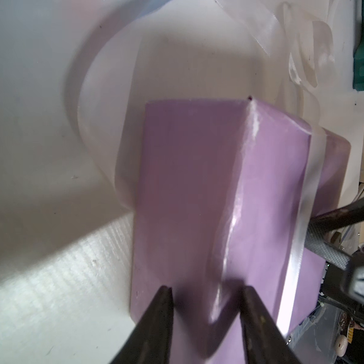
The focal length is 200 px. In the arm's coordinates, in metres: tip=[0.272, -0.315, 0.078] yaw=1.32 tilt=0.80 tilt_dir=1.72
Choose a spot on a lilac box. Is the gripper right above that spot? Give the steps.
Lilac box: pixel (200, 205)
Going straight down, the gripper lands at: (207, 296)
Gap right in the image ≈ -0.002 m
Gap up in the image ≈ 0.042 m
Image right, in the arm's axes = (cos(yaw), sin(yaw)) = (cos(1.32), sin(1.32)) = (0.248, 0.969)
Image up, in the arm's axes = (-sin(yaw), cos(yaw)) = (-0.969, 0.248)
Move = gap right · image right + gap up · image up = -0.002 · (0.248, 0.969) + 0.042 · (-0.969, 0.248) = (-0.041, 0.008) m
Goal = tip + move = (0.272, -0.315) + (-0.041, 0.008) = (0.231, -0.307) m
Distance to move = √((-0.041)² + 0.008²) = 0.042 m
Lined up (within 0.02 m)? 0.042 ≥ 0.02, so no
